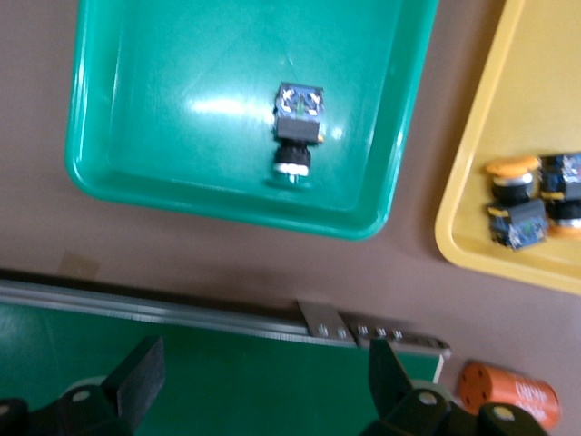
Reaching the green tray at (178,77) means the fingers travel 7.9 centimetres to the left, 15.8 centimetres up and 13.3 centimetres forward.
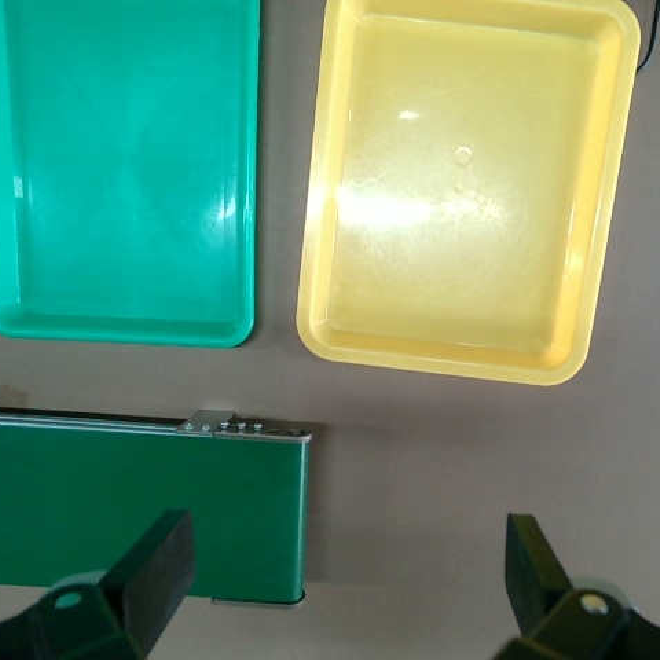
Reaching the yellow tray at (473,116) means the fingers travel 8.9 centimetres to the right, 21.6 centimetres up and 33.9 centimetres forward.
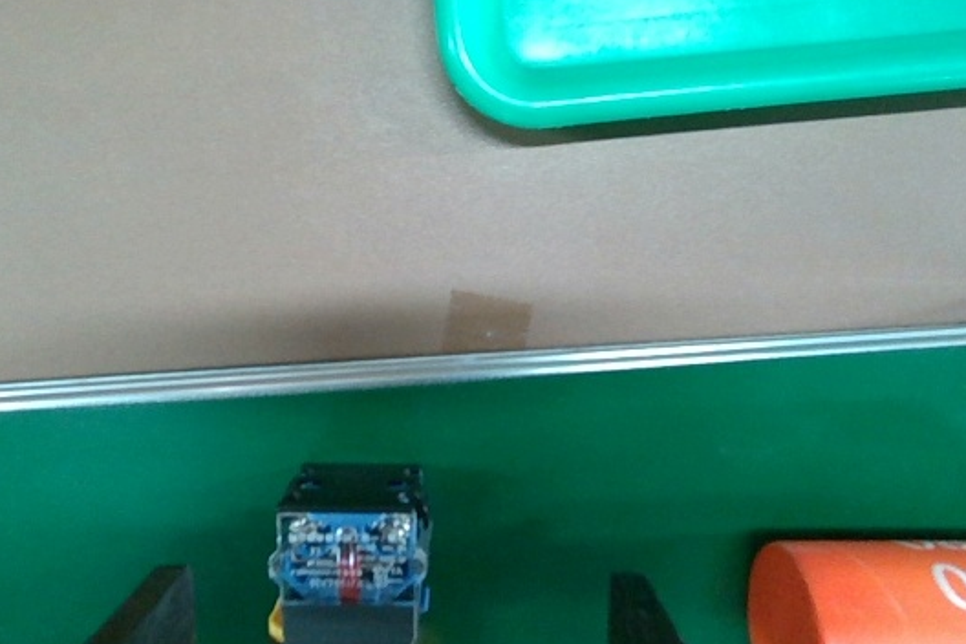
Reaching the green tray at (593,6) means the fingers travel 5.8 centimetres to the right, 15.9 centimetres up and 9.0 centimetres forward.
